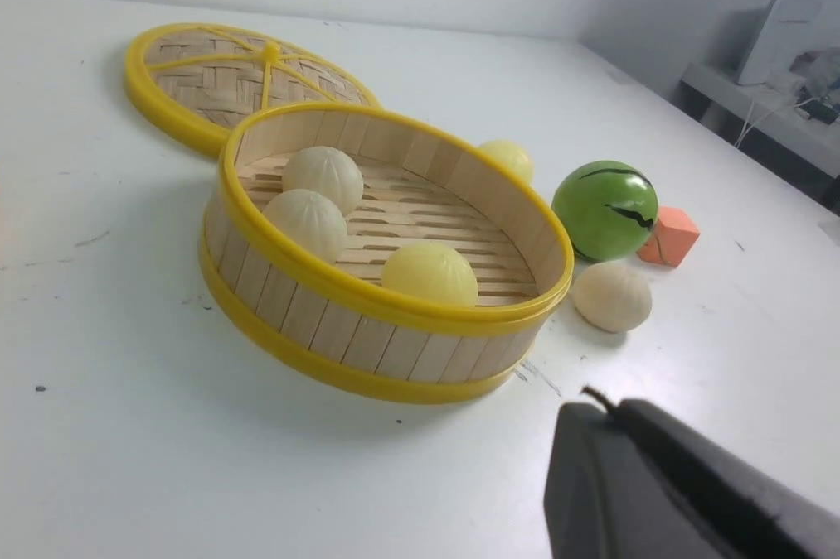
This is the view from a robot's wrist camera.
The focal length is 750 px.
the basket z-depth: 363 mm
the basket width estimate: 189 mm
